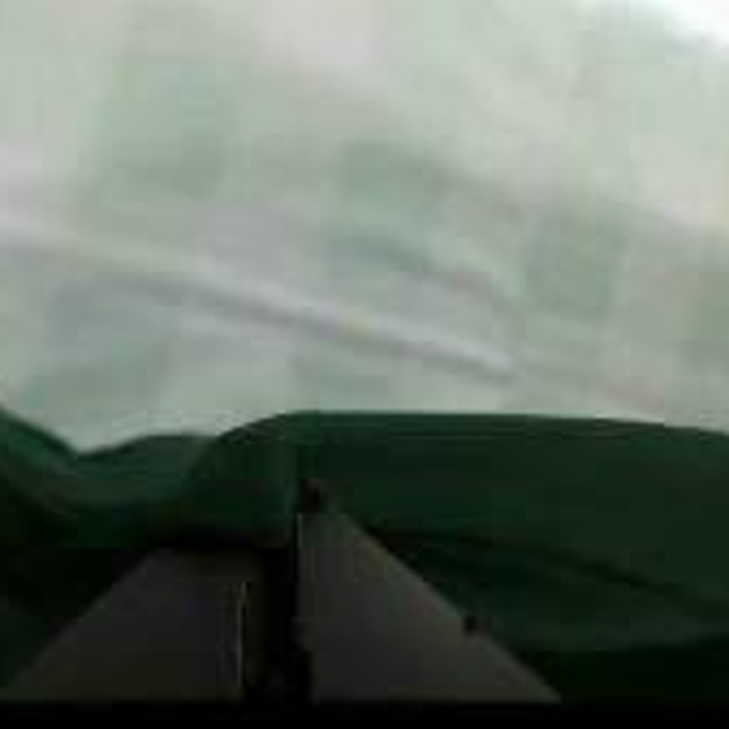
Question: Tell me if the point at <683, 101> is beyond 800 mm from the camera.
Answer: Nope.

Question: is the point at <623, 312> nearer to camera compared to the point at <295, 312>
Answer: Nope.

Question: Is the camera more than 590 mm away from the point at <424, 174>?
Answer: Nope.

Question: How far apart are the point at <662, 179> and the point at <623, 312> in real space, point to point? Report lengths in mm.
Answer: 52 mm.

Question: Is distance camera to the point at <662, 179> smaller than 700 mm?
Answer: Yep.

Question: What's the depth of the point at <532, 304> in this frame? Report lengths in mm.
Answer: 368 mm.

Question: Distance, the point at <329, 105> to the point at <683, 101>? Report lengths in mm.
Answer: 146 mm.

Question: From this vantage point, how far off is the point at <329, 105>? Report lengths in mm.
Answer: 324 mm.

